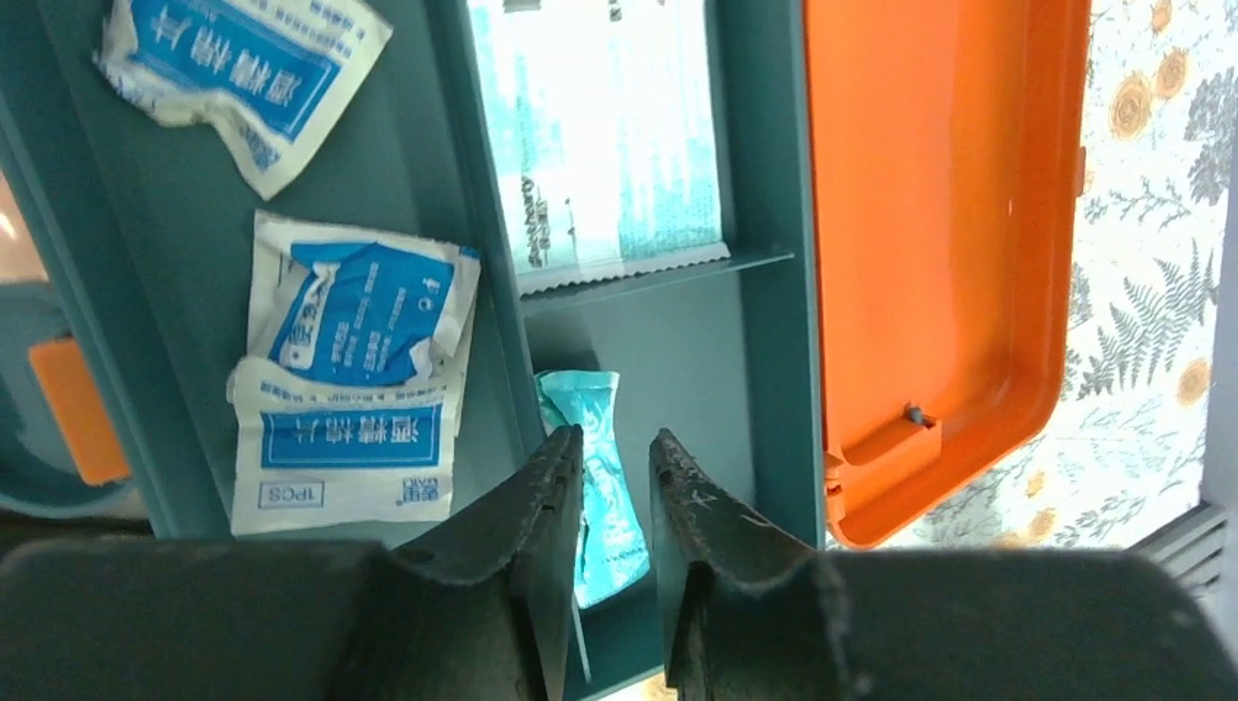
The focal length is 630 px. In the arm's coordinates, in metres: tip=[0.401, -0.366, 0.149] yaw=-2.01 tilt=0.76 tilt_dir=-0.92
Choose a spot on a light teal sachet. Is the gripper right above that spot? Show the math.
Light teal sachet: at (574, 390)
Going straight down, the gripper lands at: (583, 413)
Offset right in the image ≈ -0.002 m
Offset up in the image ≈ 0.007 m
Image right, in the arm's axes = (cos(yaw), sin(yaw)) = (cos(-2.01), sin(-2.01)) = (-0.425, -0.905)
Image up, in the arm's axes = (-sin(yaw), cos(yaw)) = (0.905, -0.425)
Move = offset right × image right + offset up × image up = -0.002 × (-0.425, -0.905) + 0.007 × (0.905, -0.425) = (0.007, -0.001) m
New position = tip + move = (0.401, -0.366) + (0.007, -0.001) = (0.408, -0.367) m
Distance to move = √(0.007² + (-0.001)²) = 0.007 m
Lined up (within 0.02 m)? 0.007 < 0.02, so yes
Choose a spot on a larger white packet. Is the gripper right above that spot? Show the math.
Larger white packet: at (251, 66)
Going straight down, the gripper lands at: (583, 413)
Offset right in the image ≈ -0.069 m
Offset up in the image ≈ 0.080 m
Image right, in the arm's axes = (cos(yaw), sin(yaw)) = (cos(-2.01), sin(-2.01)) = (-0.425, -0.905)
Image up, in the arm's axes = (-sin(yaw), cos(yaw)) = (0.905, -0.425)
Move = offset right × image right + offset up × image up = -0.069 × (-0.425, -0.905) + 0.080 × (0.905, -0.425) = (0.102, 0.028) m
New position = tip + move = (0.401, -0.366) + (0.102, 0.028) = (0.503, -0.338) m
Distance to move = √(0.102² + 0.028²) = 0.106 m
Lined up (within 0.02 m)? 0.106 ≥ 0.02, so no
